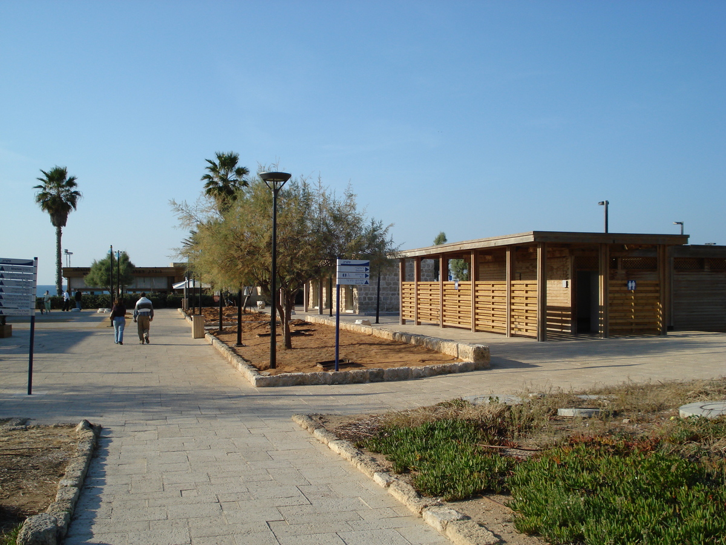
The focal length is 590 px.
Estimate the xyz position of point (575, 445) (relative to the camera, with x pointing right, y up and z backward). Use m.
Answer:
(1.85, -1.51, -5.10)

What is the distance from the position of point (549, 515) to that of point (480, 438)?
217cm

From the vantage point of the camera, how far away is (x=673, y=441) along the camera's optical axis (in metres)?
5.30

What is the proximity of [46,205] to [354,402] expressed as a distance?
142 ft

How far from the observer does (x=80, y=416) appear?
804 centimetres

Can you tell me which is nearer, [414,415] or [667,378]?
[414,415]

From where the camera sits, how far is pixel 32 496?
4.62 m

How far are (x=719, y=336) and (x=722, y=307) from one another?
4221 mm

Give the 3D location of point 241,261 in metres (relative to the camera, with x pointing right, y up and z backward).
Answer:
(-2.96, 0.27, -14.20)

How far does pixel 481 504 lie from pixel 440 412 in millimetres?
2872

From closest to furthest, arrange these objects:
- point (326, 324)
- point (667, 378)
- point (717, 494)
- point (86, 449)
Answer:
point (717, 494) → point (86, 449) → point (667, 378) → point (326, 324)

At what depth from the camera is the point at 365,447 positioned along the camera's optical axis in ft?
19.8

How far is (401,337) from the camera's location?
15875mm

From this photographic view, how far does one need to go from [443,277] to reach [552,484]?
19256mm

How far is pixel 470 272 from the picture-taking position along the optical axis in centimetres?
2023

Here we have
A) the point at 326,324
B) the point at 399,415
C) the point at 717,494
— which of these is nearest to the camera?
the point at 717,494

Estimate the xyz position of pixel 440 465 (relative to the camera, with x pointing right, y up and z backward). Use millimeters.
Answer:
(645, -1612, -4898)

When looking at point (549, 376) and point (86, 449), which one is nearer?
point (86, 449)

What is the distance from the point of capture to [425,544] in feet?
12.5

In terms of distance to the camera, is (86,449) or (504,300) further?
(504,300)

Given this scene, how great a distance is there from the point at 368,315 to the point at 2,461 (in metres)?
26.2

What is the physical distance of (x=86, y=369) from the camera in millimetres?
12930

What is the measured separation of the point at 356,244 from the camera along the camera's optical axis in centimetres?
1480
